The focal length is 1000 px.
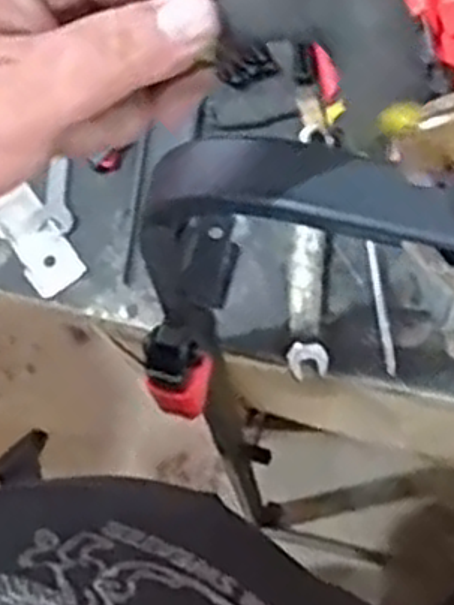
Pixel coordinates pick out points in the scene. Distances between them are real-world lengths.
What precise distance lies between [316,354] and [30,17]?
1.359ft

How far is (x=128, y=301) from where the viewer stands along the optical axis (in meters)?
0.698

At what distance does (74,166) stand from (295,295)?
18.2cm

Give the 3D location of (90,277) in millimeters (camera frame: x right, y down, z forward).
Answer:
(-93, -19, 702)

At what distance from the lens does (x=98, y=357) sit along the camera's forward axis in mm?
1479

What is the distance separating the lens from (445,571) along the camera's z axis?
1378mm

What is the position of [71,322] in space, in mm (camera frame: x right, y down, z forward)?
(-220, 25, 1473)

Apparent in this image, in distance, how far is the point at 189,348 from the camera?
1.804 feet

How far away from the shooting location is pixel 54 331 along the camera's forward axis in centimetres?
147.8

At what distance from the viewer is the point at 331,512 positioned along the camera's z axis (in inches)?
56.24

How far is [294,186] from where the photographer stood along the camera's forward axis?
37.5 centimetres

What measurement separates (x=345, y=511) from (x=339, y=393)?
17.2 centimetres

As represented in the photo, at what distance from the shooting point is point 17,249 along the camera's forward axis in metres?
0.717

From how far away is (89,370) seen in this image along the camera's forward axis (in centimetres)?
147.7

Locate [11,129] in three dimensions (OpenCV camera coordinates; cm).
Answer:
(-6.1, -4.9, 28.4)
